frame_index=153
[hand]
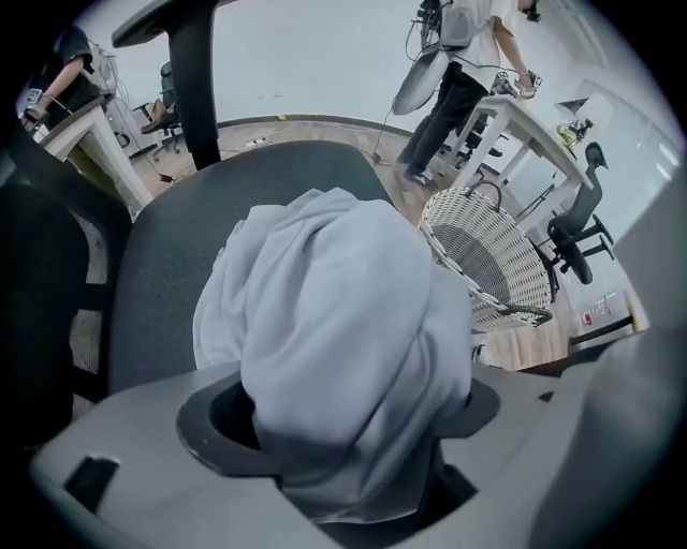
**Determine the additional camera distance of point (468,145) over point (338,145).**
~117.6 cm

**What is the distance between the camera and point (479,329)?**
~29.0 cm

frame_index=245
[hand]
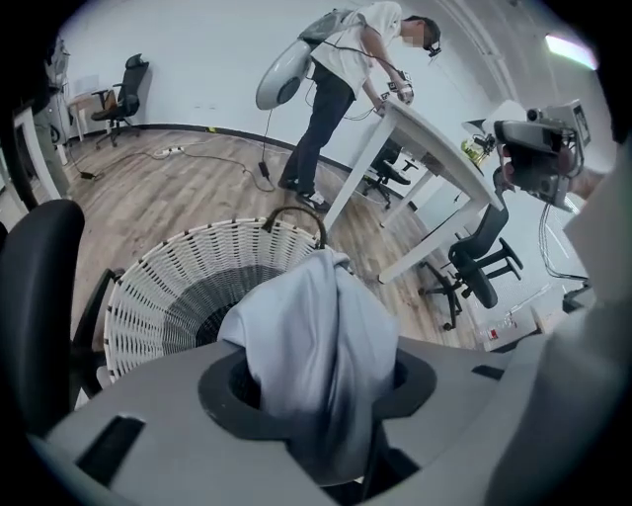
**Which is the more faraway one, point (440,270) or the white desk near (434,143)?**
point (440,270)

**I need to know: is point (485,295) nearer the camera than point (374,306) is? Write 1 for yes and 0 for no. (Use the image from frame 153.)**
0

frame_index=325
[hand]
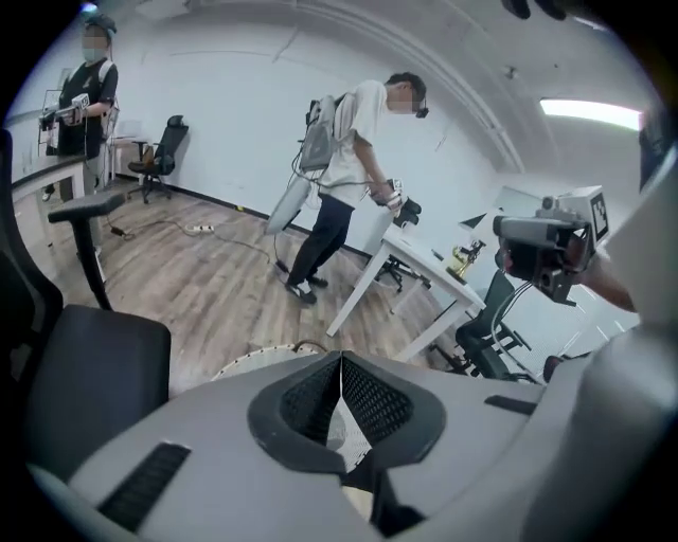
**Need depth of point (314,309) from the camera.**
~120.1 cm

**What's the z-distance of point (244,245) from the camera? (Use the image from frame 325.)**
~145.7 cm

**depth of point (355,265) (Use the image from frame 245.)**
~92.4 cm

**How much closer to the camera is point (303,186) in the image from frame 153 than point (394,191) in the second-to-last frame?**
222.8 cm

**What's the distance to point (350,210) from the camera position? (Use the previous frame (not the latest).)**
~135.2 cm

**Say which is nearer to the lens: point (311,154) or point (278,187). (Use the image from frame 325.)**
point (311,154)

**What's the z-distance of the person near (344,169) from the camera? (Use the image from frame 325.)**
~71.3 cm

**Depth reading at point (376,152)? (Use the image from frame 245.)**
~48.8 cm

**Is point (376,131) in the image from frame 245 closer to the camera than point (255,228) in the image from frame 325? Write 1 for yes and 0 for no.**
1

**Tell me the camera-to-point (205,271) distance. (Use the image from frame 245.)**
~26.3 cm

